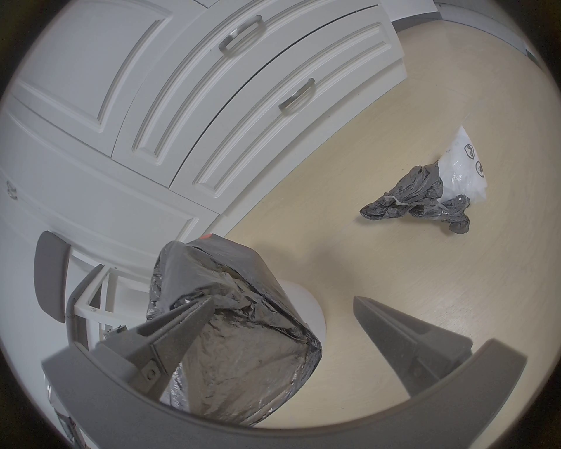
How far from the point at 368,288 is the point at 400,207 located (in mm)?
138

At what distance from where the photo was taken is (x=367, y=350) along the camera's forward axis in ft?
0.580

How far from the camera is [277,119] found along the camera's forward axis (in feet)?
1.070

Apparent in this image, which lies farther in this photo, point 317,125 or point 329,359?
point 317,125

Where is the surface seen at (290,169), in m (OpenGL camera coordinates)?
(0.029, 0.171, -0.454)

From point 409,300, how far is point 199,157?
515mm

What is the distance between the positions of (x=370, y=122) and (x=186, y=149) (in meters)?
0.485

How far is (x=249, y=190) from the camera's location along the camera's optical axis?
0.463m

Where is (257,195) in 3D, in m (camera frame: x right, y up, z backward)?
(-0.076, 0.096, -0.489)

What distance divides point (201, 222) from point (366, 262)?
19.40 inches

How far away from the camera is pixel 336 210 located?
1.030 ft

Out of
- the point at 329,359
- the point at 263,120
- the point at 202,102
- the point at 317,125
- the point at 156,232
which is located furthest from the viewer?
the point at 156,232

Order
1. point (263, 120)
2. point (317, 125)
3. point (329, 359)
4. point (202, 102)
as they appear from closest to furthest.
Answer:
point (329, 359) → point (202, 102) → point (263, 120) → point (317, 125)

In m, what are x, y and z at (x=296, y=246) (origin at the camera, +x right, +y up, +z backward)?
(0.036, -0.051, -0.349)

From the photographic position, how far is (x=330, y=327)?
9.13 inches

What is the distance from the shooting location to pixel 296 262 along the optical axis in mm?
332

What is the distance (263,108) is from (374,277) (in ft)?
1.359

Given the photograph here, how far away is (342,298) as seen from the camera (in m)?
0.241

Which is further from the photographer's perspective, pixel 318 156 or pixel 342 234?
pixel 318 156

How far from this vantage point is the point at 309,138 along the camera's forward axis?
1.281 feet

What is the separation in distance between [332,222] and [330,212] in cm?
2.6

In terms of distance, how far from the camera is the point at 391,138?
0.278m

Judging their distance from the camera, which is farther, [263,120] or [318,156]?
[318,156]
